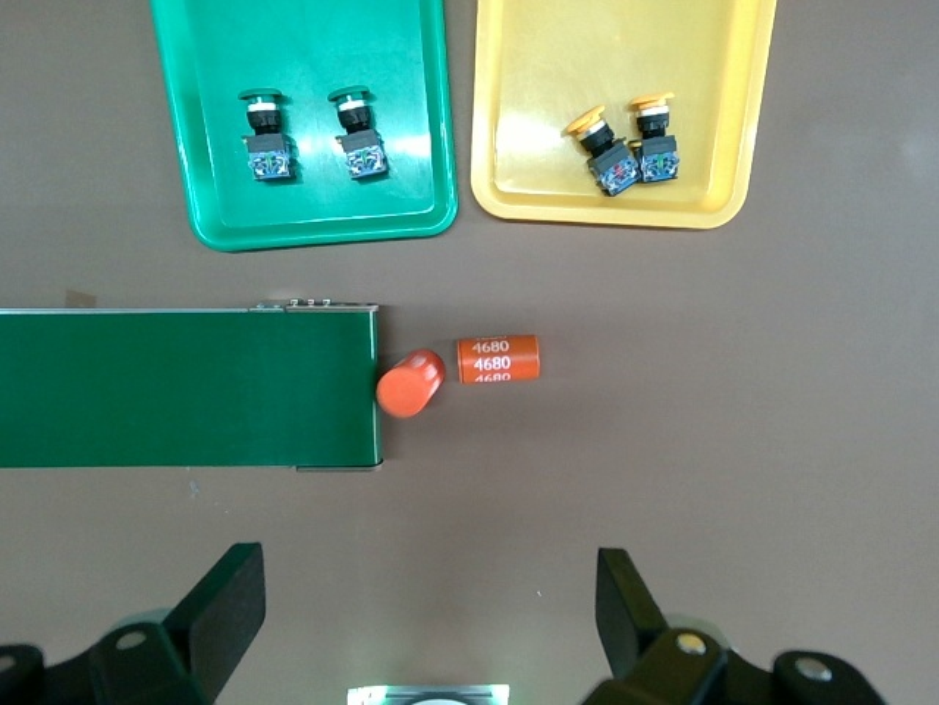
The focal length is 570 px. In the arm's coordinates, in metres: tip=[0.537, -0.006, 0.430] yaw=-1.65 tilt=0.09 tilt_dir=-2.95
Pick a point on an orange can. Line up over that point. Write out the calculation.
Orange can: at (503, 359)
Going straight down, the gripper lands at: (447, 328)
Gap right in the picture ≈ 0.054 m
Gap up in the picture ≈ -0.027 m
Picture right, in the arm's axes = (cos(yaw), sin(yaw)) = (cos(-1.65), sin(-1.65)) = (-0.079, -0.997)
Picture up, in the arm's axes = (-sin(yaw), cos(yaw)) = (0.997, -0.079)
Move = gap right × picture right + gap up × picture up = 0.054 × (-0.079, -0.997) + (-0.027) × (0.997, -0.079) = (-0.031, -0.052) m
New position = tip + move = (0.537, -0.006) + (-0.031, -0.052) = (0.506, -0.058) m
Length of the move = √((-0.031)² + (-0.052)²) = 0.061 m
Lined up before moving (within 0.02 m)? 0.061 ≥ 0.02, so no
